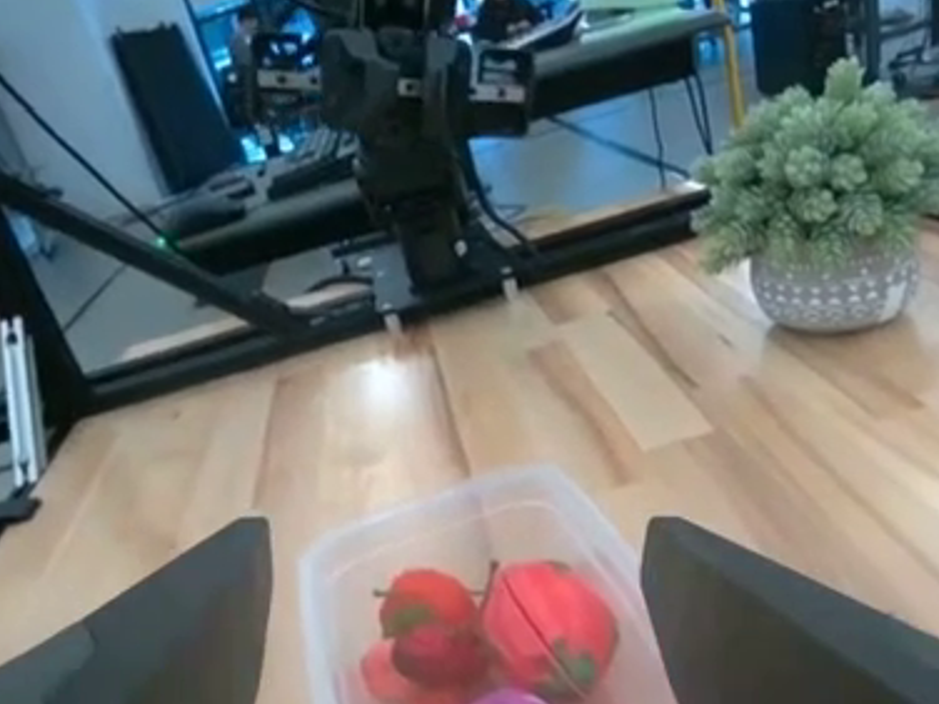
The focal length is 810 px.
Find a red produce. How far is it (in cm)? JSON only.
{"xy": [505, 625], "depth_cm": 29.1}
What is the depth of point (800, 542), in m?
0.347
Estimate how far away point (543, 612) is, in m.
0.286
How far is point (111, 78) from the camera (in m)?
4.919
